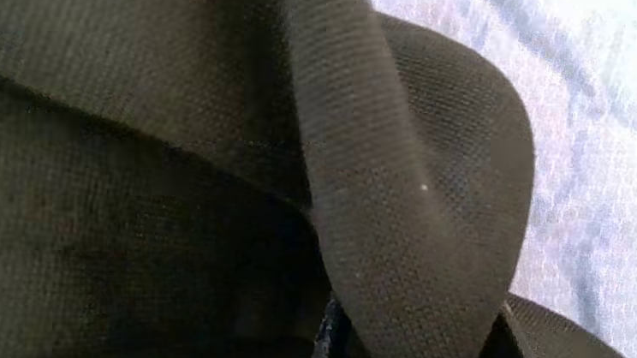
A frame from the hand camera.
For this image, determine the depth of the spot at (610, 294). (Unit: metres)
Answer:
0.216
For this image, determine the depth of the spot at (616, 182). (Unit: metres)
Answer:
0.238
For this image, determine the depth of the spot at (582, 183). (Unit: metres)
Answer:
0.232
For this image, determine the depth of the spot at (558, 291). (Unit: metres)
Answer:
0.209
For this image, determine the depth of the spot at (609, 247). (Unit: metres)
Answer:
0.224
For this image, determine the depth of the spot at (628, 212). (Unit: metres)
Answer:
0.235
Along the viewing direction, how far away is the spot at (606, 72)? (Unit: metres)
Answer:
0.256
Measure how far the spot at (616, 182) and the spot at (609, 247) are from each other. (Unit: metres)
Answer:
0.032
